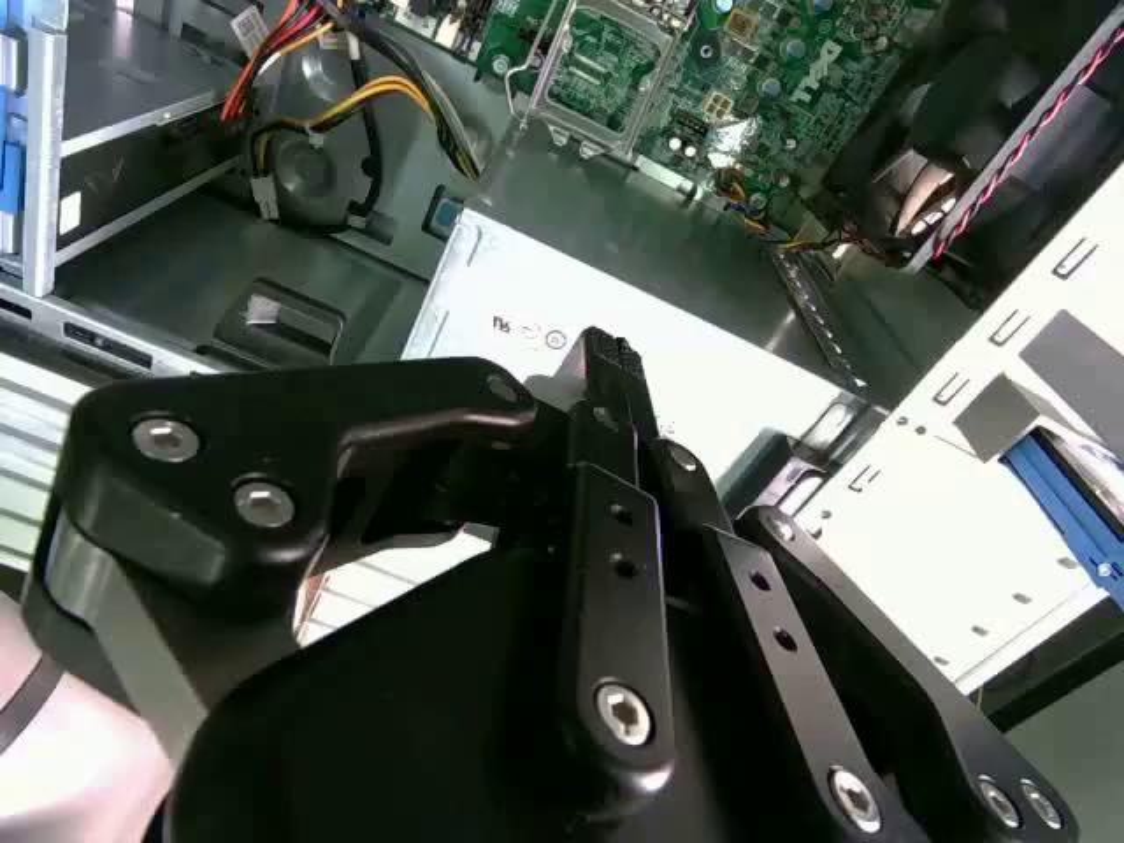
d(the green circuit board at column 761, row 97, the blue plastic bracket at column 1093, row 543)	24 centimeters
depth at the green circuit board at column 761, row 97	30 centimeters
